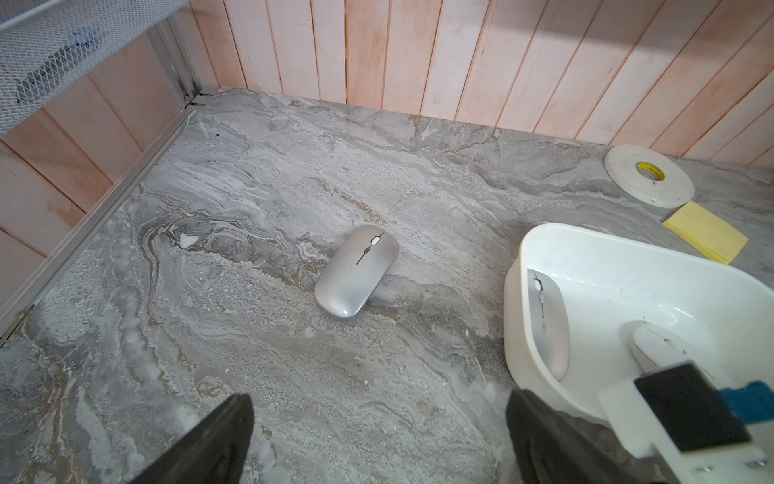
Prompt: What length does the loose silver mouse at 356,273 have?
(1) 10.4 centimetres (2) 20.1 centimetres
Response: (1) 10.4 centimetres

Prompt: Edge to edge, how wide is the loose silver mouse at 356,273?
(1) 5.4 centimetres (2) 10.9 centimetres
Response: (1) 5.4 centimetres

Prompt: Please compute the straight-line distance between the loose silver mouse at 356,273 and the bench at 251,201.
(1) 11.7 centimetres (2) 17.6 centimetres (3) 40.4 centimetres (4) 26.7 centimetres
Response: (2) 17.6 centimetres

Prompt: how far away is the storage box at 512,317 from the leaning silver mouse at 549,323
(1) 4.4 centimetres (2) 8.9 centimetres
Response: (1) 4.4 centimetres

